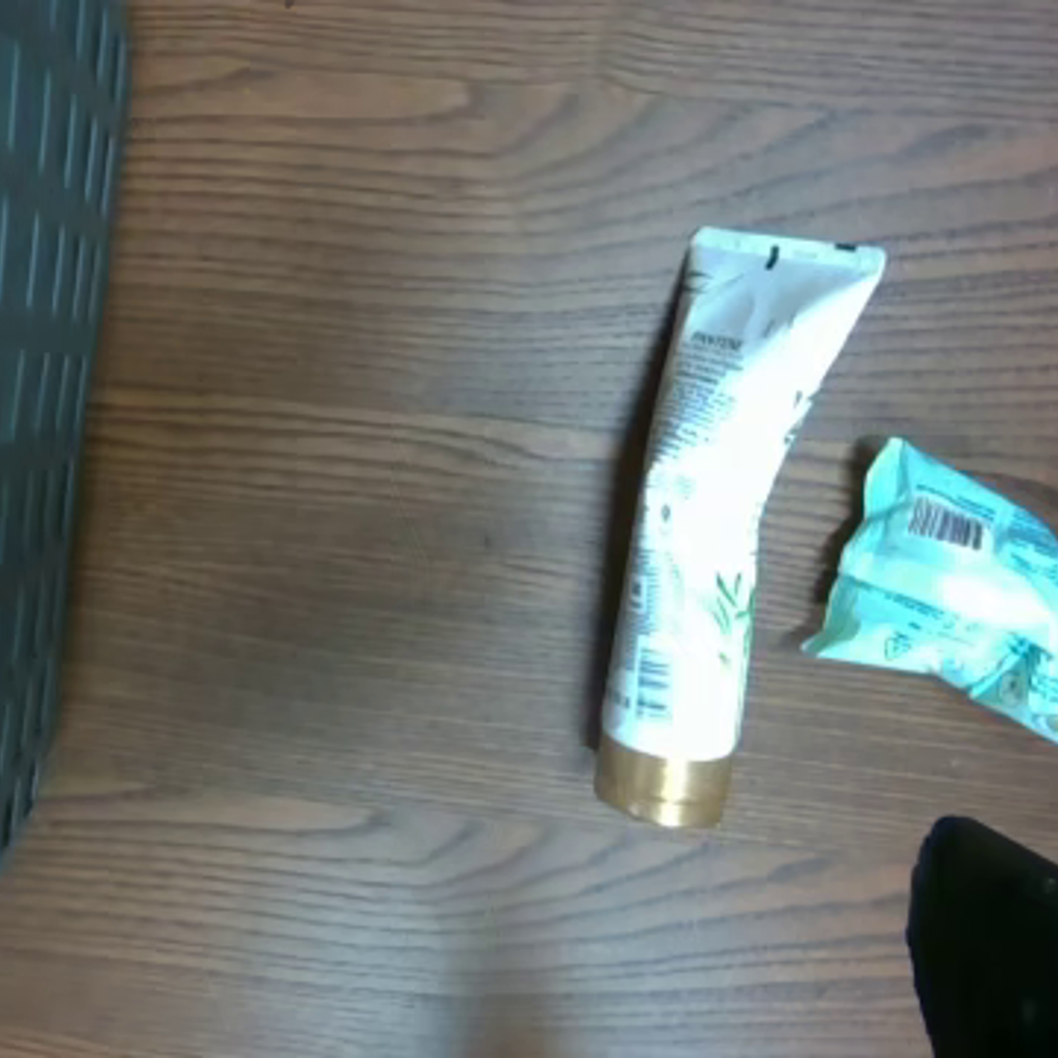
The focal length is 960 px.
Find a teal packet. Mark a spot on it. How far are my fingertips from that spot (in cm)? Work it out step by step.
Where the fingertips would meet: at (384, 869), depth: about 9.5 cm
Teal packet: at (988, 606), depth: about 32.2 cm
Forward = object depth - fingertip depth = 32.2 - 9.5 = 22.7 cm
Right of the fingertips: about 20.3 cm
Down from the fingertips: about -0.8 cm
Straight-line distance = sqrt(forward^2 + right^2 + down^2) = sqrt(22.7^2 + 20.3^2 + (-0.8)^2) = 30.5 cm
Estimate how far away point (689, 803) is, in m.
0.337
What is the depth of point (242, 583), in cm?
38.1
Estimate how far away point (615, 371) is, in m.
0.360
